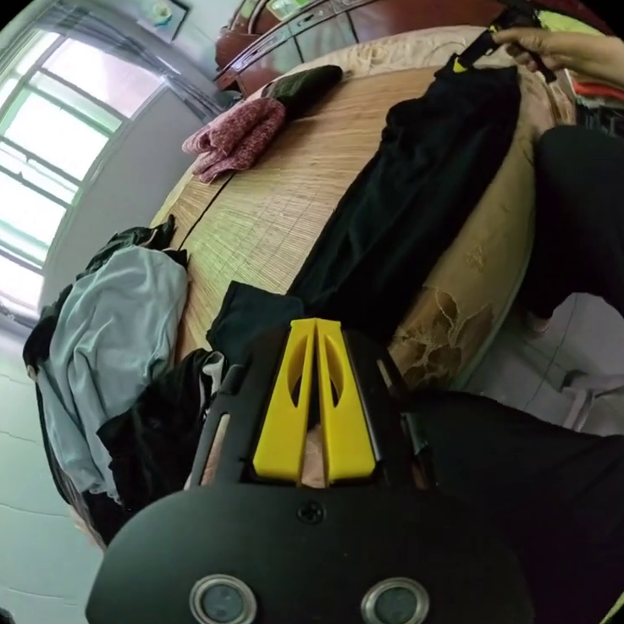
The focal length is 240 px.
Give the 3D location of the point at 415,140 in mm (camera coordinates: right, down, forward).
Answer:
(174, -294, 327)

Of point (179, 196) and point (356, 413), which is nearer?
point (356, 413)

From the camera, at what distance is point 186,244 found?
2.452 feet

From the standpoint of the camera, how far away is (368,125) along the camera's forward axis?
44.1cm

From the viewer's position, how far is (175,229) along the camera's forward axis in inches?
35.83

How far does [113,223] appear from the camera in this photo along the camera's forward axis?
5.538ft

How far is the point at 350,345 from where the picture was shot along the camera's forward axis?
0.103 metres

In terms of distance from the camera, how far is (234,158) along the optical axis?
2.151 ft

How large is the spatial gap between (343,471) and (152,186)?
257.2cm

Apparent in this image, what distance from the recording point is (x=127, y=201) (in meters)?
1.683

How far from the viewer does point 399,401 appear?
78 millimetres

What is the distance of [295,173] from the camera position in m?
0.515

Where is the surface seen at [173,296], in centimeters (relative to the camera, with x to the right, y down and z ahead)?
(-35.9, -4.3, 56.1)

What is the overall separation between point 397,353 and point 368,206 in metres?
0.215

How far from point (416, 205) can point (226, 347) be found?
35.8cm

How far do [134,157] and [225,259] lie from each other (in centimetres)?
212.0

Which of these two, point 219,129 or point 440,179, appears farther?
point 219,129

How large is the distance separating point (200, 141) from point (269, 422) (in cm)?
88.0

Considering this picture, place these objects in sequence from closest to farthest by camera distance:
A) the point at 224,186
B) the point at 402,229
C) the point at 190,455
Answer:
the point at 402,229
the point at 190,455
the point at 224,186

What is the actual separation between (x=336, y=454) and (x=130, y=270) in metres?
0.766

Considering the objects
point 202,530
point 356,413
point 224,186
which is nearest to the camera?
point 202,530

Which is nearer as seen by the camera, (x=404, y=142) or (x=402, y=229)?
(x=402, y=229)

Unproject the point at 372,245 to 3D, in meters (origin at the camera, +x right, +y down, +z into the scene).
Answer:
(0.068, -0.075, 0.258)
